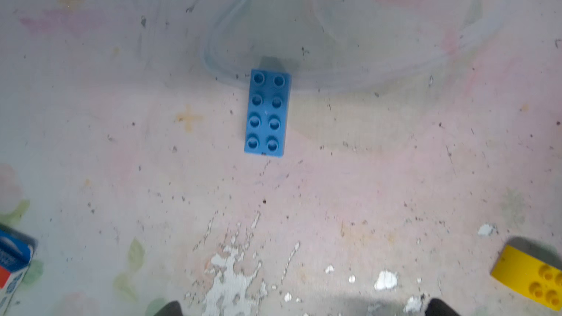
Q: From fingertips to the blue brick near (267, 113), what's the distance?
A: Approximately 0.142 m.
